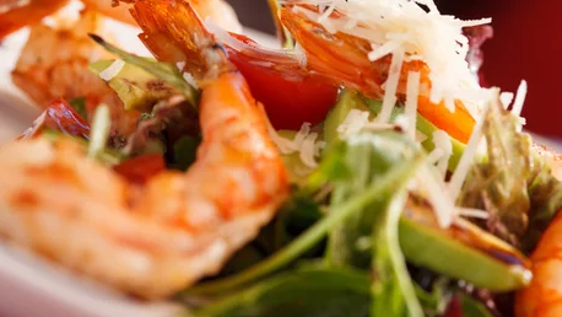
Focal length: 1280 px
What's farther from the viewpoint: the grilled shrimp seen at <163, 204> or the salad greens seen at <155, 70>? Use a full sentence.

Checking the grilled shrimp seen at <163, 204> against the salad greens seen at <155, 70>, the farther from the camera turns out to be the salad greens.

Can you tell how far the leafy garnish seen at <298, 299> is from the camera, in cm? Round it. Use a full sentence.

The leafy garnish seen at <298, 299> is at a depth of 23 cm.

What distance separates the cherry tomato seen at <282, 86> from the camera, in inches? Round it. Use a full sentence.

In this image, the depth of the cherry tomato seen at <282, 86> is roughly 11 in.

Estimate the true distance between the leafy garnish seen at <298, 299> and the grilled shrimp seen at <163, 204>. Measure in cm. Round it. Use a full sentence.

Going straight from the leafy garnish seen at <298, 299> to the grilled shrimp seen at <163, 204> covers 3 cm.

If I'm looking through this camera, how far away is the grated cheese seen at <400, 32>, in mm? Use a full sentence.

The grated cheese seen at <400, 32> has a depth from the camera of 269 mm.

